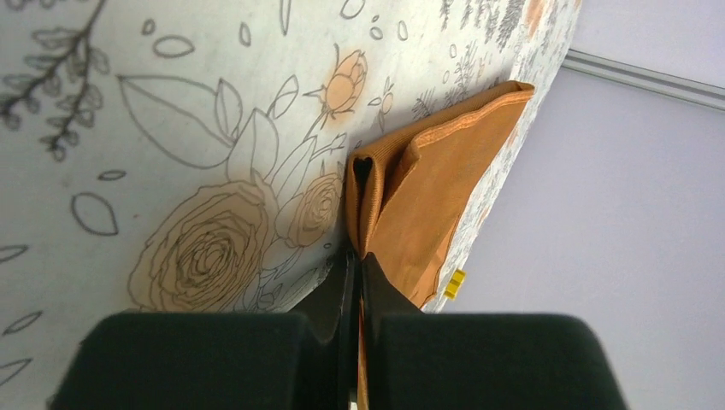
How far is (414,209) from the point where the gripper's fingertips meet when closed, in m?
0.042

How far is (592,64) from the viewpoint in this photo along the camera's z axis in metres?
0.715

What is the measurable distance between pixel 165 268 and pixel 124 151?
0.089 feet

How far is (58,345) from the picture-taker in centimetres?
6.0

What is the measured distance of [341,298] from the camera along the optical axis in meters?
0.093

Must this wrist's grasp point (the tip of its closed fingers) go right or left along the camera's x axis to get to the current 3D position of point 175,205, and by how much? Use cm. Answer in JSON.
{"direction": "left", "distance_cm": 3.3}

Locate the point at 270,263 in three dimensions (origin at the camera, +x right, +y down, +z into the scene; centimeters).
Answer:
(-2.7, 1.6, 10.7)

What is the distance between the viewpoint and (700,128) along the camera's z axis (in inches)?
26.17

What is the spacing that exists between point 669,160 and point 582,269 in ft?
0.845

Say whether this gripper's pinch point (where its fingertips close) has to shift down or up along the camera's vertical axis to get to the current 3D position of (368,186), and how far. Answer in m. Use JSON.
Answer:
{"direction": "up", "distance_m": 0.026}

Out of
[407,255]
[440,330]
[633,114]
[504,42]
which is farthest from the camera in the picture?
[633,114]

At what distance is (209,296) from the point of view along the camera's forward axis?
89 millimetres

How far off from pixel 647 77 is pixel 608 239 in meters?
0.311

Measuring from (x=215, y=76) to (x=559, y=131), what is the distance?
0.825m

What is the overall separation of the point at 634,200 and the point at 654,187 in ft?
0.129

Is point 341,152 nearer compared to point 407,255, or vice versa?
point 341,152

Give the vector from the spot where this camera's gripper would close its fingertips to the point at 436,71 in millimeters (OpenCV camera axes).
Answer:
(33, -77, 5)

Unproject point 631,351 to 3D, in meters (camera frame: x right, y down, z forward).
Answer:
(0.519, 0.277, 0.706)

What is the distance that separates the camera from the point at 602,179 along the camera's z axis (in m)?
0.725

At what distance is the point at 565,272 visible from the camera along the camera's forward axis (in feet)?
2.464

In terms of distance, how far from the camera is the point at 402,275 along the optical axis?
21.6cm

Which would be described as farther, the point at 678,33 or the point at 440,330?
the point at 678,33

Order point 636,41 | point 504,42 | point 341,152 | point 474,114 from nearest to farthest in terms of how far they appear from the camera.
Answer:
point 341,152, point 474,114, point 504,42, point 636,41

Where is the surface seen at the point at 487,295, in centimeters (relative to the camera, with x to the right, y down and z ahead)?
(27.4, 19.3, 81.2)

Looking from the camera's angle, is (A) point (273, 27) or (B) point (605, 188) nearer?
(A) point (273, 27)

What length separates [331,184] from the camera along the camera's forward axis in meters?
0.118

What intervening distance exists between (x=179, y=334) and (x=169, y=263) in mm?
46
